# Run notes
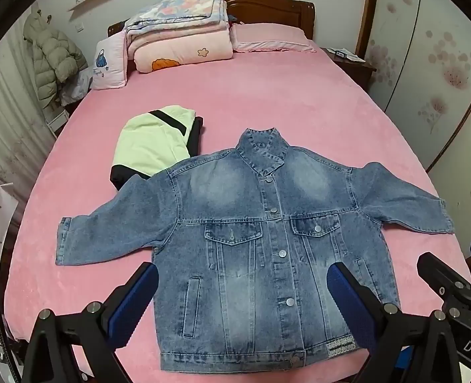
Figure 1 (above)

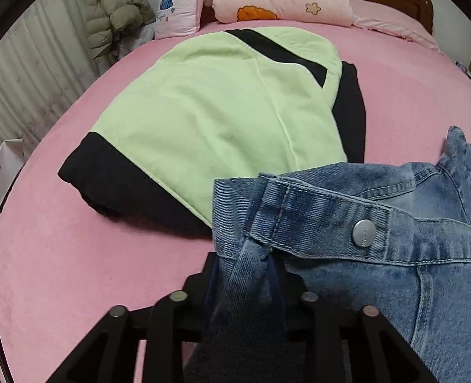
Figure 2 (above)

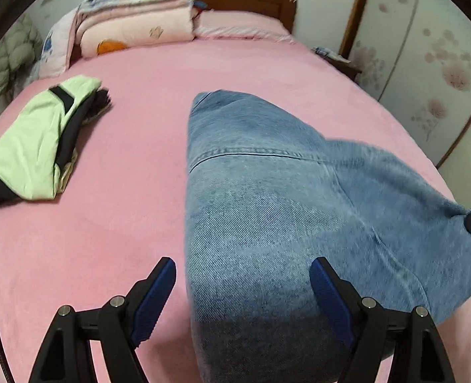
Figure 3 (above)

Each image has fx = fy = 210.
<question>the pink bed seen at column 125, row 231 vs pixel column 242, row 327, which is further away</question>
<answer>pink bed seen at column 125, row 231</answer>
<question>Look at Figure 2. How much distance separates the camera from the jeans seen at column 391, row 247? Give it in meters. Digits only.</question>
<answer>0.085</answer>
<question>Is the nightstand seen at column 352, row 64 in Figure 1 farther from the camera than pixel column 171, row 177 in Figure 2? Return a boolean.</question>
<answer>true</answer>
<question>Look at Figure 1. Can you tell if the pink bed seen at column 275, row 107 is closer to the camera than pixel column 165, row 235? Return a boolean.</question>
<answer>false</answer>
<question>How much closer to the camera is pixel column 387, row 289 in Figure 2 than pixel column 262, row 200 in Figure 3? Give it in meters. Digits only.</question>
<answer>0.067</answer>
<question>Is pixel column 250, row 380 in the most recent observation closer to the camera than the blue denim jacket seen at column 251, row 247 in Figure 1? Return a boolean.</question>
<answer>true</answer>
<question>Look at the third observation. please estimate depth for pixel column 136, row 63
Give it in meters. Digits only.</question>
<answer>0.565</answer>
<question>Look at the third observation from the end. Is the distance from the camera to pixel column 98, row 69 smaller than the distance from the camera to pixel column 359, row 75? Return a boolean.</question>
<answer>true</answer>
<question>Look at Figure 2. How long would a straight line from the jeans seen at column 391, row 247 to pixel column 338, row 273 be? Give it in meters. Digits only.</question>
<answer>0.036</answer>
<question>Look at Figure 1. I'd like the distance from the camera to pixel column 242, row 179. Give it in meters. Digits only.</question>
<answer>0.544</answer>
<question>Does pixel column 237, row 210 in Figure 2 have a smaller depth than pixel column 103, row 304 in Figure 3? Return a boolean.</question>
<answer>true</answer>
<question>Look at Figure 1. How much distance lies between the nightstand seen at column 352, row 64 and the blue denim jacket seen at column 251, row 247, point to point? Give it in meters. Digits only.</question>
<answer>1.751</answer>
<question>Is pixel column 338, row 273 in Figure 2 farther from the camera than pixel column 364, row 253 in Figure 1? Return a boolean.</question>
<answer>false</answer>
